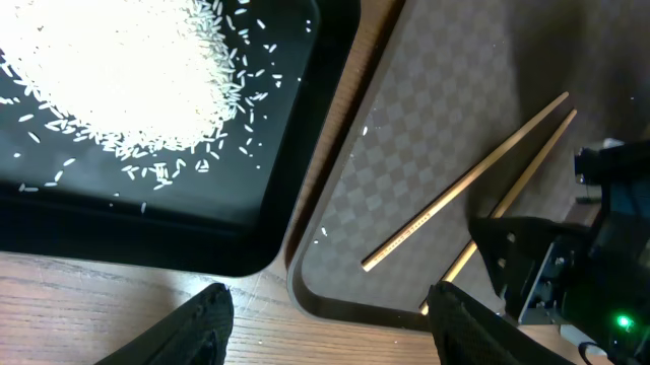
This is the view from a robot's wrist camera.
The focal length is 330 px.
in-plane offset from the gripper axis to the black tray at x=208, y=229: 8.3 cm left; 5.9 cm down.
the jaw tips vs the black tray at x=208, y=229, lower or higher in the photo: Lower.
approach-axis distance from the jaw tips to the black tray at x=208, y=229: 12.2 cm.
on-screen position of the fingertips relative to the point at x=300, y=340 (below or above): Above.
